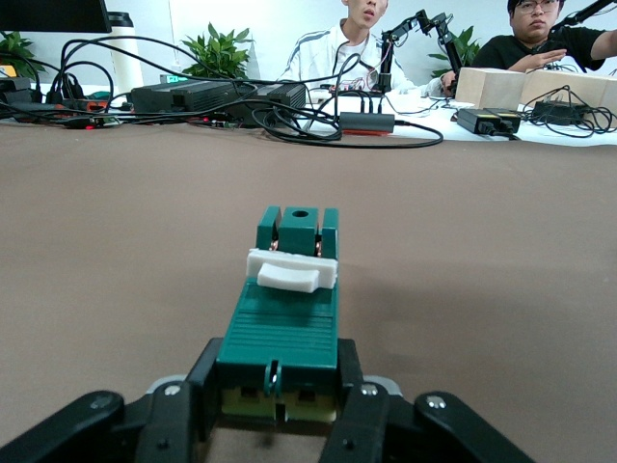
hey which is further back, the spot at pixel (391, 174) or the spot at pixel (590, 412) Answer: The spot at pixel (391, 174).
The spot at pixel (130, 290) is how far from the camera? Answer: 21.5cm.
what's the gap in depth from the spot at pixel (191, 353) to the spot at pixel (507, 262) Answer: 7.9cm.
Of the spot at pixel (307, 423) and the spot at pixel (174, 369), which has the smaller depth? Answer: The spot at pixel (307, 423).
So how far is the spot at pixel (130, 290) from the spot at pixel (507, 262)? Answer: 24.1cm.
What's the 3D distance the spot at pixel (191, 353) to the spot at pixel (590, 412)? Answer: 17.0cm.
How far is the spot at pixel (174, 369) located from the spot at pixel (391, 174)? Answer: 32.6cm.
